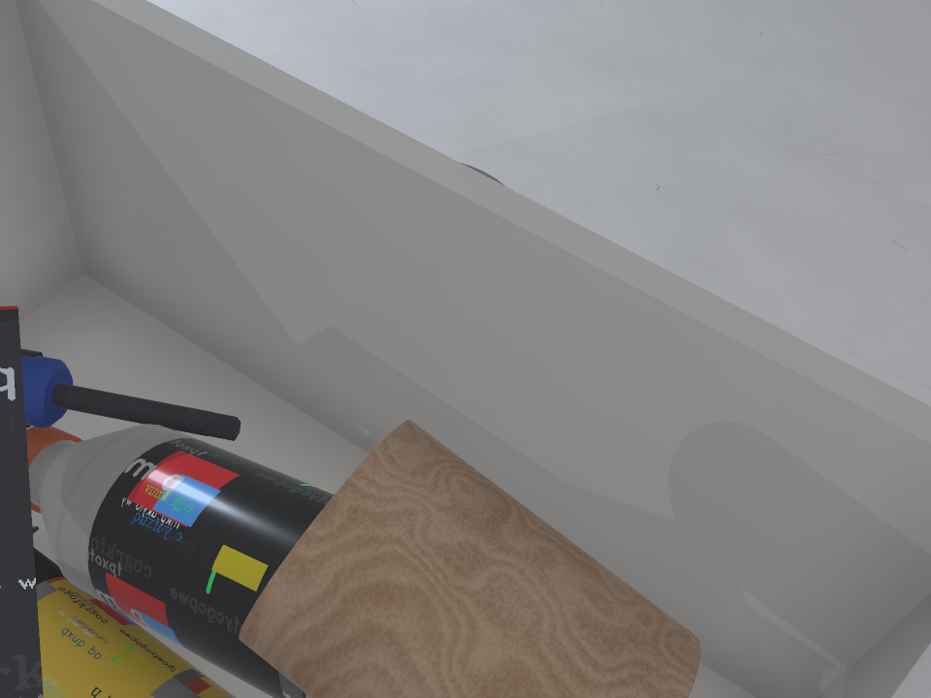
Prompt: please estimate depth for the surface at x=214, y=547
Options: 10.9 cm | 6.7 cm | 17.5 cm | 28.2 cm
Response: 28.2 cm

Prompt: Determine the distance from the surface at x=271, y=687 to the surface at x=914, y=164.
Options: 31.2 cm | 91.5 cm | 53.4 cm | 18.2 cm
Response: 53.4 cm

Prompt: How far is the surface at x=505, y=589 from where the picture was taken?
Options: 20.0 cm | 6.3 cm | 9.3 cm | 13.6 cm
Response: 20.0 cm

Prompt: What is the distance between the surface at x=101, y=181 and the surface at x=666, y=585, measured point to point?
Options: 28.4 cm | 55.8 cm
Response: 28.4 cm

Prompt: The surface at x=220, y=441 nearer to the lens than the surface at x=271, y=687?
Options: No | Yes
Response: No

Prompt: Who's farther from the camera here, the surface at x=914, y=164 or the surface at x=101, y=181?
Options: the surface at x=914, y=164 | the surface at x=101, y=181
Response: the surface at x=914, y=164

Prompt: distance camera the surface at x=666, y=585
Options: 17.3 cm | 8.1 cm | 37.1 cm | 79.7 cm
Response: 37.1 cm

